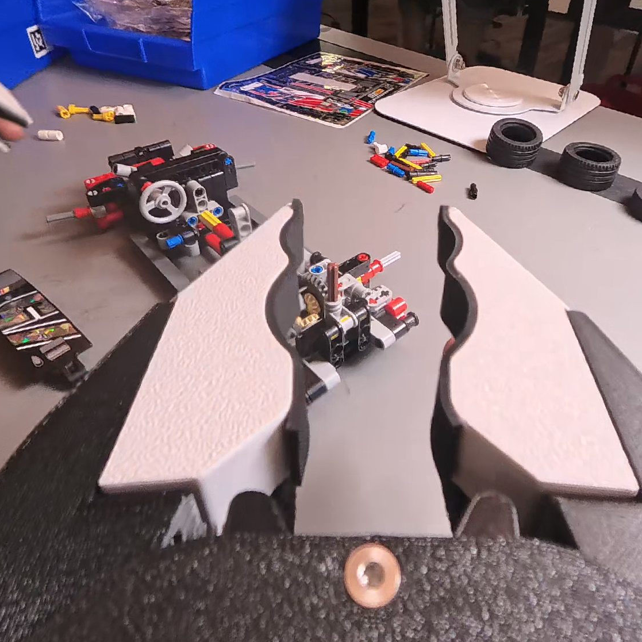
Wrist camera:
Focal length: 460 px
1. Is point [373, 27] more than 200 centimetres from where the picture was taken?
Yes.
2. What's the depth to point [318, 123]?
Roughly 42 centimetres from the viewpoint.
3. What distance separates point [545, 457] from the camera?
I'd say 7 centimetres.
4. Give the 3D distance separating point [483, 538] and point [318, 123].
roughly 42 centimetres
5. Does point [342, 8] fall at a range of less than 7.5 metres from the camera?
Yes.
